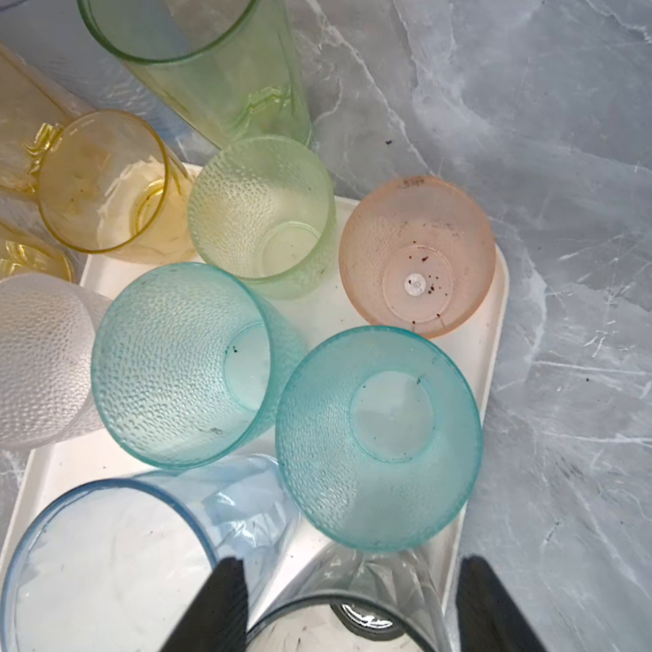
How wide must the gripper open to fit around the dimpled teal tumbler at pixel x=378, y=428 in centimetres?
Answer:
7.8
